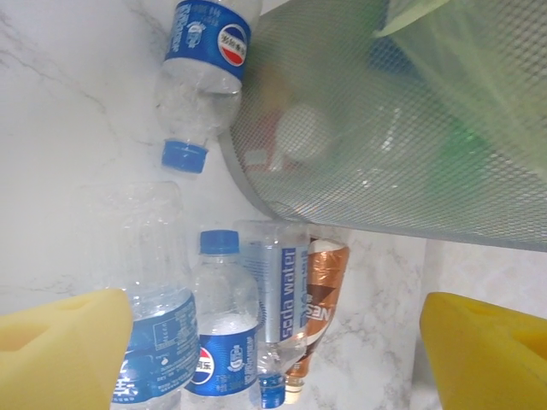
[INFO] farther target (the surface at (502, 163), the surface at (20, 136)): the surface at (20, 136)
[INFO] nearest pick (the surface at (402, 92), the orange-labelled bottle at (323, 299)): the surface at (402, 92)
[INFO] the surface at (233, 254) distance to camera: 259 millimetres
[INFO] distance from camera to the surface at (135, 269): 196 millimetres
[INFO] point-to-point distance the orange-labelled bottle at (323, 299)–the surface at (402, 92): 206 millimetres
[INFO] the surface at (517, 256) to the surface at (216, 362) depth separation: 436 millimetres
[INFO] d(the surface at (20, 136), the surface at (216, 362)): 185 millimetres
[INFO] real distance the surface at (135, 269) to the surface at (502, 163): 203 millimetres
